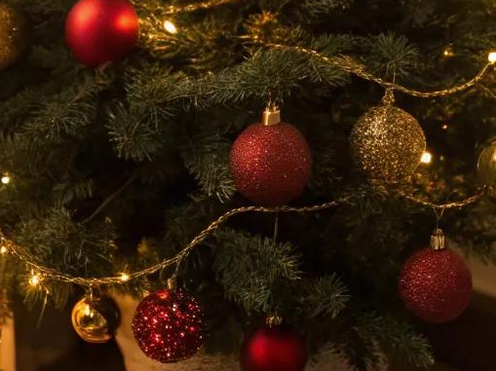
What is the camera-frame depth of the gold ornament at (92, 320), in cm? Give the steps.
Opposite edges: (94, 295), (94, 345)
Real size parallel to the image plane ≈ 4.8 cm
Apparent size = 345 − 295 = 50 px
Focal length ≈ 1490 px
Distance from the camera = focal length × real size / apparent size = 1490 × 4.8 / 50 = 143.0 cm
